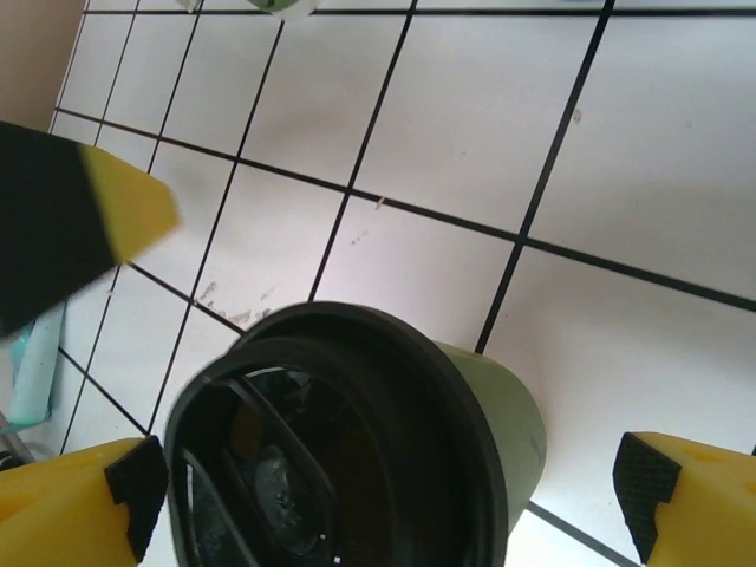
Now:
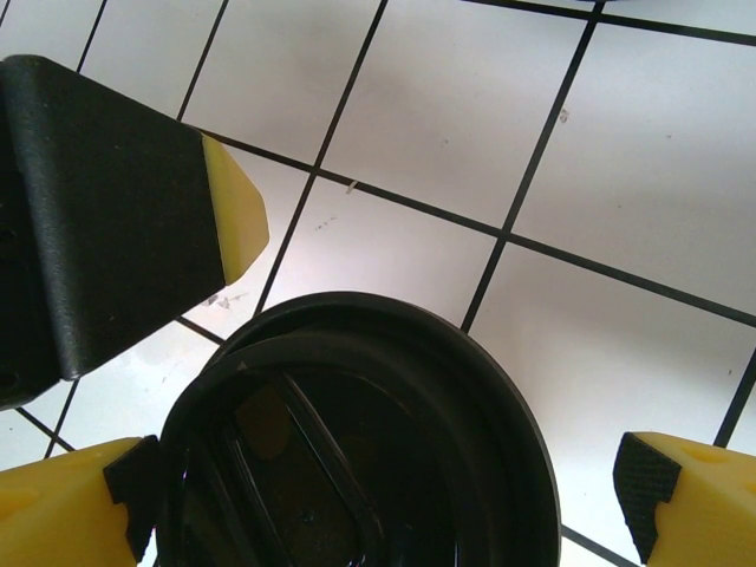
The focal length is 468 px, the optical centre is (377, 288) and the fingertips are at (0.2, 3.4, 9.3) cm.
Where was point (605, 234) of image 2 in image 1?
[621, 231]
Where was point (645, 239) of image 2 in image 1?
[663, 233]
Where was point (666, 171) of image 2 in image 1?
[686, 161]
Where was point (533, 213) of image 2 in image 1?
[548, 216]
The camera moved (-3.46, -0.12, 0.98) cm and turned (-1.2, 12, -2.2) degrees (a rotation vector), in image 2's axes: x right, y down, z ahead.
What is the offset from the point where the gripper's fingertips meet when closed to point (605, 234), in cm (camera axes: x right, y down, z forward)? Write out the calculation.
Match in image 1: (621, 231)
Lens distortion: small
With the camera's turn undone = (621, 231) rotated by (1.2, -12, 2.2) degrees = (510, 233)
Parallax in x = 510 − 605 = -95 px
Pixels from centre = 510 − 377 = 133 px
Depth = (focal length × move right − pixels from centre × move ahead) ÷ parallax = (468 × (-3.46) − 133 × 0.98) ÷ (-95) = (-1619.28 − 130.34) ÷ (-95) = -1749.62 ÷ (-95) = 18.4 cm
Right of the camera = (x − centre x) × depth ÷ focal length = (605 − 377) × 18.4 ÷ 468 = 9.0 cm
Down from the camera = (y − centre y) × depth ÷ focal length = (234 − 288) × 18.4 ÷ 468 = -2.1 cm
Offset = (right, down, depth) − fingertips = (9.0, -2.1, 18.4) − (0.2, 3.4, 9.3) = (8.8, -5.5, 9.1) cm
Between the fingers? no
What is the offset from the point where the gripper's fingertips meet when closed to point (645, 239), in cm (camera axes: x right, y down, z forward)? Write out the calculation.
Match in image 1: (663, 233)
Lens distortion: small
With the camera's turn undone = (663, 233) rotated by (1.2, -12, 2.2) degrees = (544, 237)
Parallax in x = 544 − 645 = -101 px
Pixels from centre = 544 − 377 = 167 px
Depth = (focal length × move right − pixels from centre × move ahead) ÷ parallax = (468 × (-3.46) − 167 × 0.98) ÷ (-101) = (-1619.28 − 163.66) ÷ (-101) = -1782.94 ÷ (-101) = 17.7 cm
Right of the camera = (x − centre x) × depth ÷ focal length = (645 − 377) × 17.7 ÷ 468 = 10.1 cm
Down from the camera = (y − centre y) × depth ÷ focal length = (239 − 288) × 17.7 ÷ 468 = -1.9 cm
Offset = (right, down, depth) − fingertips = (10.1, -1.9, 17.7) − (0.2, 3.4, 9.3) = (9.9, -5.3, 8.4) cm
Between the fingers? no
